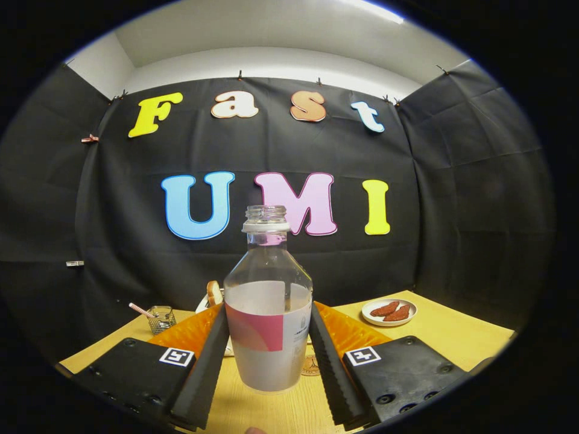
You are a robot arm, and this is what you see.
Need the closer of the round coaster at column 310, row 365 and the spot at pixel column 283, row 372 to the camera. the spot at pixel column 283, row 372
What's the depth to the bottle at column 268, row 313 in cm? 10.1 cm
Let me know the depth of the spot at pixel column 163, row 137. (Unit: cm) 70.2 cm
Distance of the spot at pixel column 248, row 327 from the lens in cm? 10.3 cm
The spot at pixel column 122, row 187 is how far from the camera in cm? 62.3 cm
What depth does the camera see the spot at pixel column 287, row 267 at in cm? 11.7 cm
Along the viewing direction, how far away is the spot at pixel column 298, row 108 in cm? 91.5 cm
In this picture, how far from the camera is the spot at pixel column 398, row 241 in cm? 95.1 cm
